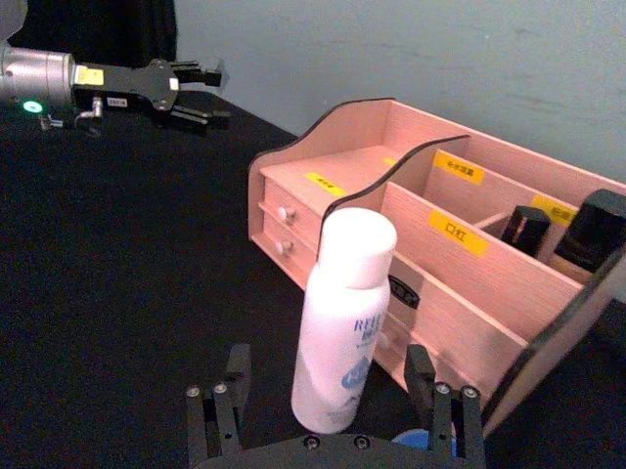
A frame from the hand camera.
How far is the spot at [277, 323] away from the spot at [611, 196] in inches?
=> 9.9 in.
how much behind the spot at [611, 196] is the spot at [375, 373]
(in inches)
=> 2.0 in.
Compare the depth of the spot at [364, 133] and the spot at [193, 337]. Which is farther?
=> The spot at [364, 133].
